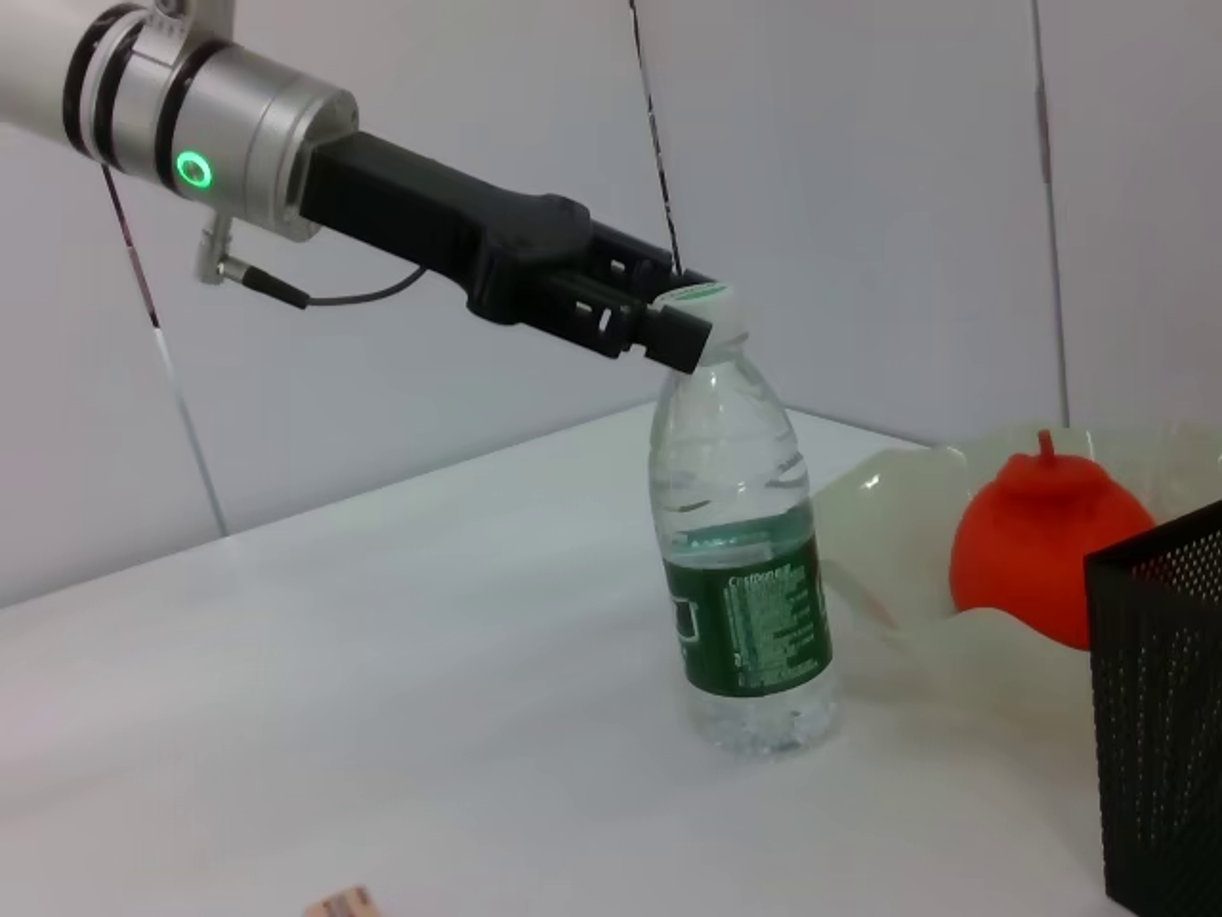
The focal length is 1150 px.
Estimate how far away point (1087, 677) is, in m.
0.391
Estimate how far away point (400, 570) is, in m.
0.718
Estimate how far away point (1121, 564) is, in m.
0.318
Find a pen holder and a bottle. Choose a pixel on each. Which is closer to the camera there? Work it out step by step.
Pen holder: pixel (1180, 830), depth ≈ 30.7 cm
Bottle: pixel (728, 467), depth ≈ 41.4 cm
Depths: 30.7 < 41.4
Answer: pen holder
